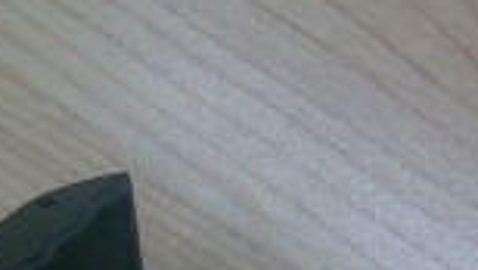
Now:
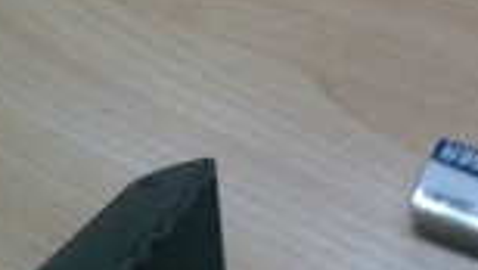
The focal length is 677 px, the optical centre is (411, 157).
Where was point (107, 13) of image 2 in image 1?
out of view
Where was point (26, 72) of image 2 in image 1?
out of view
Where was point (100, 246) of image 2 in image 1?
on the gripper
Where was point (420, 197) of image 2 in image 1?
out of view
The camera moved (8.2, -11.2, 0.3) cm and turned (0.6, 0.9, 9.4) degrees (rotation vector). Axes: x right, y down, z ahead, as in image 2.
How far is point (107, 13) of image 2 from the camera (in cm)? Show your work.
Same point in image 1: out of view, so can't triangulate
Depth: about 18.1 cm
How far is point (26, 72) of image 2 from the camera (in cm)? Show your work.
Same point in image 1: out of view, so can't triangulate
Depth: about 17.4 cm
